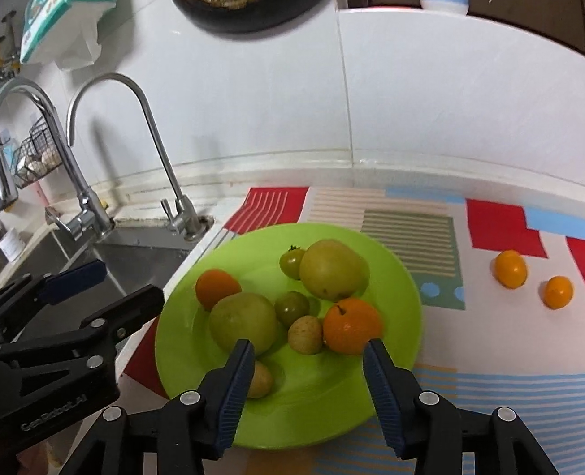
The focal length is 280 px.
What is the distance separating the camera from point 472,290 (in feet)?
0.680

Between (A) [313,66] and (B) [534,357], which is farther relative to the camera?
(A) [313,66]

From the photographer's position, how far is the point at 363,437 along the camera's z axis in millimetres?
135

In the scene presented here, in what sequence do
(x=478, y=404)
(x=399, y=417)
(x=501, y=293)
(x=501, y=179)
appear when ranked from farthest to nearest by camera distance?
(x=501, y=179)
(x=501, y=293)
(x=478, y=404)
(x=399, y=417)

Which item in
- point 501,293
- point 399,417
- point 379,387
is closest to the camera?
point 399,417

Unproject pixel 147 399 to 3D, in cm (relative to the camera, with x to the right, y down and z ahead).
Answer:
(-12.1, 12.6, 17.4)

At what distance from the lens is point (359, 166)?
34.3 centimetres

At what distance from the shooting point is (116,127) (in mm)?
433

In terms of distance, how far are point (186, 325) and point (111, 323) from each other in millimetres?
121

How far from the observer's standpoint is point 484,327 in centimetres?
17.6

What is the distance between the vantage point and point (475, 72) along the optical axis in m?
0.221

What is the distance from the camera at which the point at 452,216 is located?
0.288 metres

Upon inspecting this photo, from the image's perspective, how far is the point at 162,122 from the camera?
0.402 metres

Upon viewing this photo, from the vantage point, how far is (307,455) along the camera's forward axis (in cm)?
13.2

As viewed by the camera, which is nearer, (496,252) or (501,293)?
(501,293)

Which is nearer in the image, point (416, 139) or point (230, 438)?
point (230, 438)

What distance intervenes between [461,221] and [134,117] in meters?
0.536

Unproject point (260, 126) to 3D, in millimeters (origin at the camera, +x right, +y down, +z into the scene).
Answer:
(-46, -156, 364)

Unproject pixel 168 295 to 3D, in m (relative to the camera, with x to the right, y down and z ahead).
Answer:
(-0.136, 0.060, 0.277)

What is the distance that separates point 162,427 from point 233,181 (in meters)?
0.391

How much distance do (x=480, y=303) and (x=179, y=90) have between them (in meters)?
0.466

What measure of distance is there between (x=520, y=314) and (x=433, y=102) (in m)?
0.247

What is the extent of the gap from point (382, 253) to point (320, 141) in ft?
0.612
